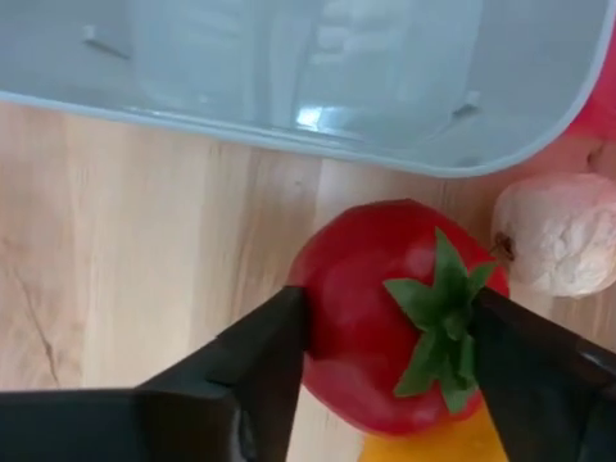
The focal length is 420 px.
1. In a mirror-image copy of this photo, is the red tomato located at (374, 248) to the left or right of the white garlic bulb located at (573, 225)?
right
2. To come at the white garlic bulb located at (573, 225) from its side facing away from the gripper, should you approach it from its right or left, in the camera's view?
right
